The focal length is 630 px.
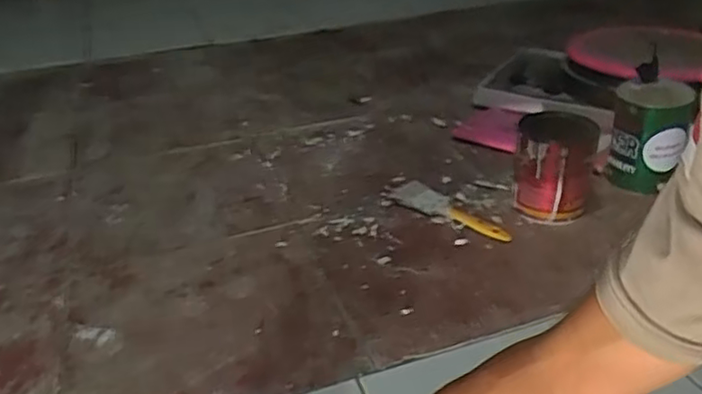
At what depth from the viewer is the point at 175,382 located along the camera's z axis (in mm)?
636

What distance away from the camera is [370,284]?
76.1cm

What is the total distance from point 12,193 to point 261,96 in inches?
19.75

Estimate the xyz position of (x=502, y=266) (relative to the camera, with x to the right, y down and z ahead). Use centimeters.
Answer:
(18.6, 8.6, 77.6)

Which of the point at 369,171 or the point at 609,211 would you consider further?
the point at 369,171

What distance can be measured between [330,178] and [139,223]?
296 millimetres

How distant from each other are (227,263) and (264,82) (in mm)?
603

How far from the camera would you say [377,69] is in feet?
4.68

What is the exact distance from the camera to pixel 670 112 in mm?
837

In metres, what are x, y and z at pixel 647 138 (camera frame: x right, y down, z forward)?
(0.402, -0.080, 0.855)

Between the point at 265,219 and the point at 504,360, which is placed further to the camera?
the point at 265,219

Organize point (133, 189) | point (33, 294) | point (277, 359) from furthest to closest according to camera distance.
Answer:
point (133, 189) > point (33, 294) > point (277, 359)

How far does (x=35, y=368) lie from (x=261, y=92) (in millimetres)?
759

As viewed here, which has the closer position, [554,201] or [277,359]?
[277,359]

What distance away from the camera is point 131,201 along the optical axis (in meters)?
0.95

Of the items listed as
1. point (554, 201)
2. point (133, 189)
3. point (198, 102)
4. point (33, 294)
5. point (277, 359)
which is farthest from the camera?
point (198, 102)

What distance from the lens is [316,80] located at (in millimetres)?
1390

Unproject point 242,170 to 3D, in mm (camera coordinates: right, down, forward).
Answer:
(-176, -43, 1024)

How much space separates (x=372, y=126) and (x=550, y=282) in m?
0.51

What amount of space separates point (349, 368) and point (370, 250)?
20.9cm

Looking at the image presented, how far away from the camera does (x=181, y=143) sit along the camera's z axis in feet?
3.68

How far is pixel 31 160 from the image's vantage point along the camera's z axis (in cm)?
116.2

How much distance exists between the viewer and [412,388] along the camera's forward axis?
2.133ft
